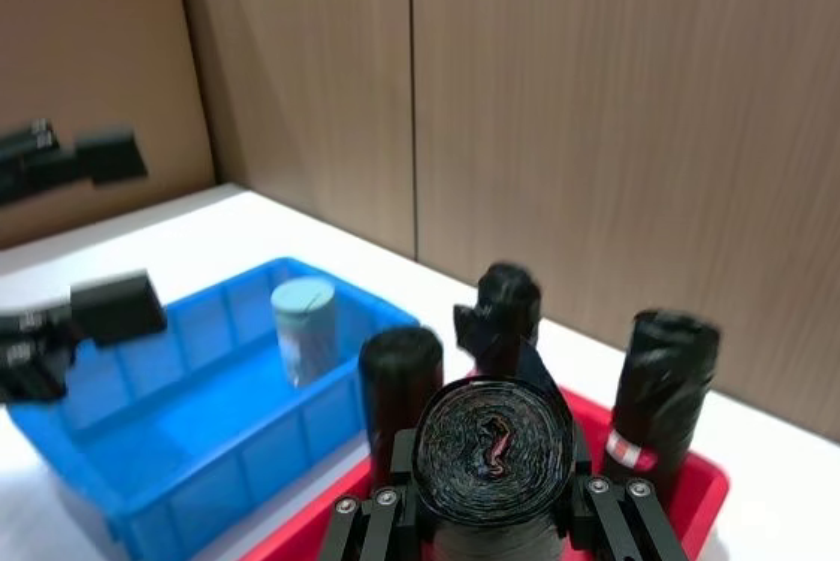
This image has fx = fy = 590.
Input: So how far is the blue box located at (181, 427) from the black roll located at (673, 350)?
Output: Approx. 36.9 cm
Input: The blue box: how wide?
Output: Approx. 23.1 cm
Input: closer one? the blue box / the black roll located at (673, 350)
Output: The black roll
